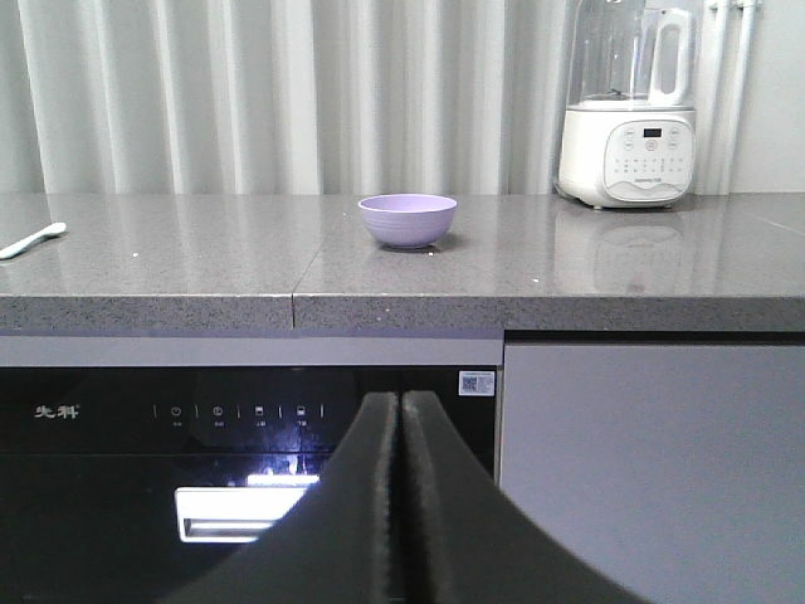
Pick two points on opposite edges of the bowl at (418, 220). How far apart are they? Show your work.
Physical size ≈ 11.4 cm
Edges: (364, 220), (452, 220)
Apparent size = 452 − 364 = 88 px
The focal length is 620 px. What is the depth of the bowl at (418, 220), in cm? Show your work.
Distance from the camera = focal length × physical size / apparent size = 620 × 11.4 / 88 = 80.3 cm
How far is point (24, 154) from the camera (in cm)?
129.3
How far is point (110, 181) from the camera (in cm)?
129.8
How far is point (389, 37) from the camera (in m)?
1.190
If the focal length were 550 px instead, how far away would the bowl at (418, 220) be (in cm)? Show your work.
Distance from the camera = focal length × physical size / apparent size = 550 × 11.4 / 88 = 71.2 cm
